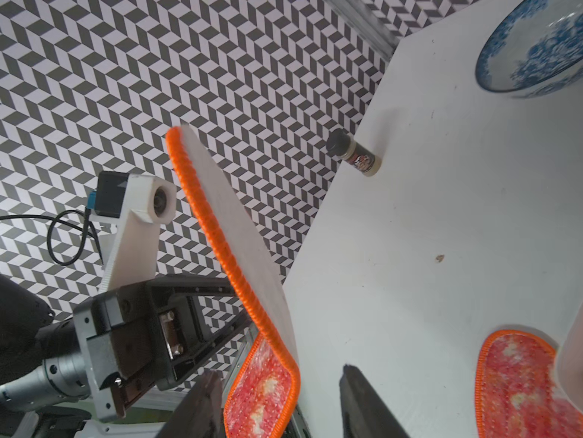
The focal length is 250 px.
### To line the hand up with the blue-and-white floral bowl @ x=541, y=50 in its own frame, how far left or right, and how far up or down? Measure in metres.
Move the gripper 0.310 metres to the right and 0.136 metres up.

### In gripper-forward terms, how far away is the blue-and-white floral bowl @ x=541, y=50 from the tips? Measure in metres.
About 0.274 metres along the axis.

